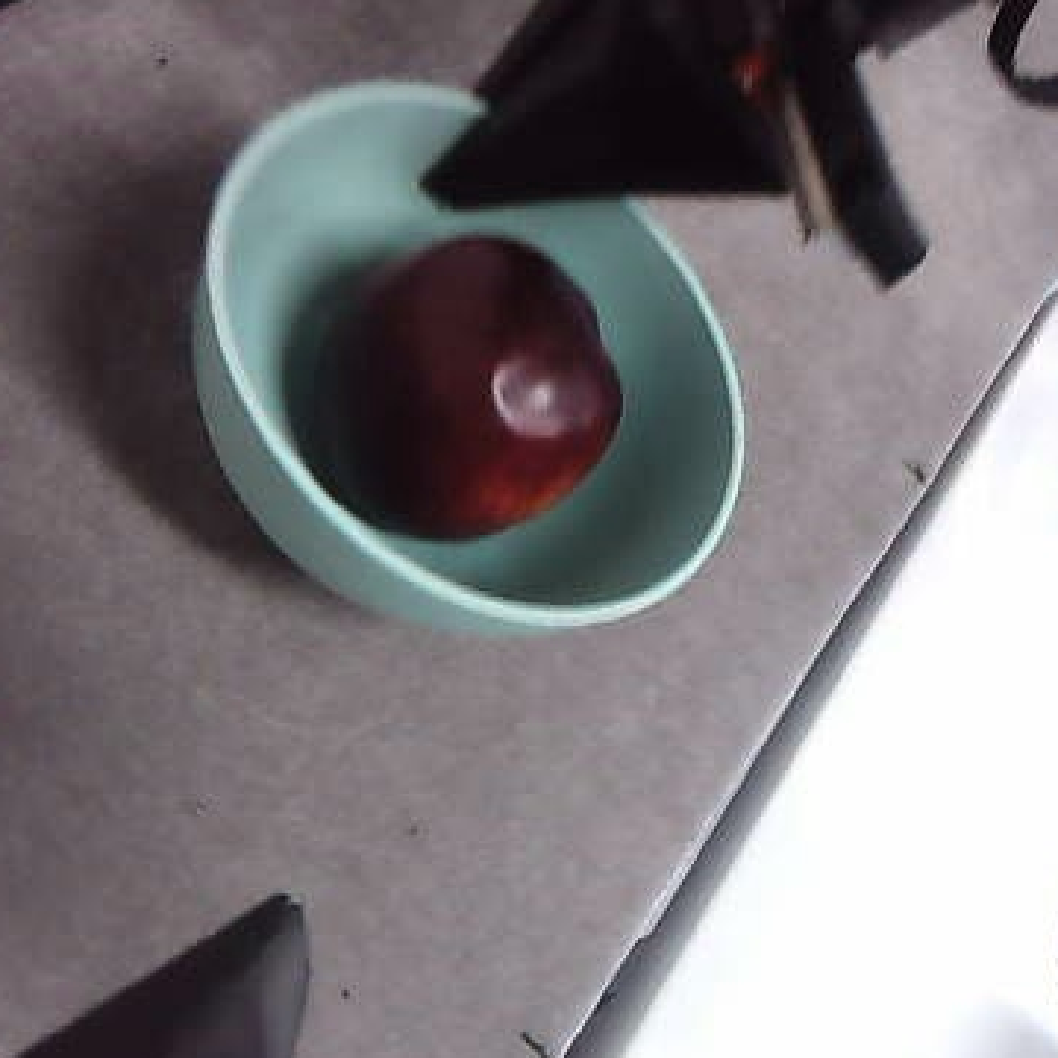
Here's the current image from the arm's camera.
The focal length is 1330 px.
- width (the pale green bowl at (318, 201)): 11.8cm
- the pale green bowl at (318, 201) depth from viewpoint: 29.7cm
